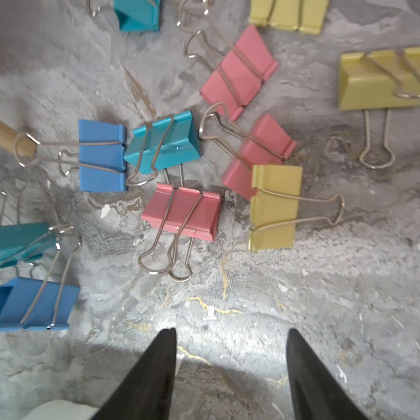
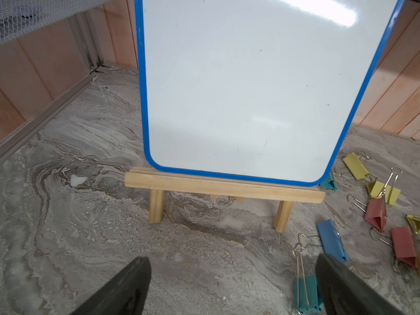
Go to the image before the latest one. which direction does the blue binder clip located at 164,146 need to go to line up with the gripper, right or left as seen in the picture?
right
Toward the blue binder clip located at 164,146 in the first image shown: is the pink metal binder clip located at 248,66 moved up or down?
down
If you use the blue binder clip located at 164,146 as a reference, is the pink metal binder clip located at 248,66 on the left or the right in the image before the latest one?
right
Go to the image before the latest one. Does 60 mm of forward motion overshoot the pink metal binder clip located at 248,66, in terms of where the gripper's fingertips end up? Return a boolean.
false
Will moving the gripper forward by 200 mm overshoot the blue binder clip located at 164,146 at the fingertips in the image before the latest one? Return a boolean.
true
